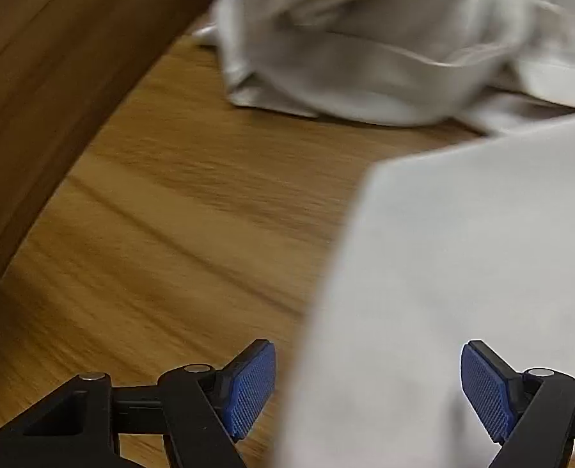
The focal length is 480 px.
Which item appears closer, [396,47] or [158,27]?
[396,47]

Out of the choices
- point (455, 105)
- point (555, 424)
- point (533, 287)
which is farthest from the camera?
point (455, 105)

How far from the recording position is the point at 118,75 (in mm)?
281

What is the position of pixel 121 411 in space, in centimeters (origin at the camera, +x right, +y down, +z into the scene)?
(-3.2, 3.3, 8.2)

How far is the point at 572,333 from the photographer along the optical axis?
0.536 ft

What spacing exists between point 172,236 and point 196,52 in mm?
135

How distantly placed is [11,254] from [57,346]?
7.3cm

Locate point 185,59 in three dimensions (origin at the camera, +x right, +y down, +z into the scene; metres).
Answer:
(-0.070, -0.113, 0.295)

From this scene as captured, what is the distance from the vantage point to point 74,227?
25.1 centimetres

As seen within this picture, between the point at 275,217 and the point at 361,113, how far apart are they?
68 millimetres

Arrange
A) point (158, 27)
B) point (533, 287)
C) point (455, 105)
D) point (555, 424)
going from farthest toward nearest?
point (158, 27) > point (455, 105) > point (533, 287) > point (555, 424)

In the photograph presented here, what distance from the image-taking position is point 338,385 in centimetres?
17.8

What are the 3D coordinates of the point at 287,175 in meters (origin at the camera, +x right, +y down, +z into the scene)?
(0.000, -0.028, 0.234)

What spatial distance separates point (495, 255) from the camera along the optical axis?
18.3 cm

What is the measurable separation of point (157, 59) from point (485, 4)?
0.212m

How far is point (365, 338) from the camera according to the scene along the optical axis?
0.182 meters

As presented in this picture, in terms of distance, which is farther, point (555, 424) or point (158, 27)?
point (158, 27)

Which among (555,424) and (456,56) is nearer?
(555,424)

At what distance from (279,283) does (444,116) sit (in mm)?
116

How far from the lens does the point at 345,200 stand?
21.9 centimetres

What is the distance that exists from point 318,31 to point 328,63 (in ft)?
0.060

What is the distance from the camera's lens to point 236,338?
202mm

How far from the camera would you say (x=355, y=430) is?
16.8 cm
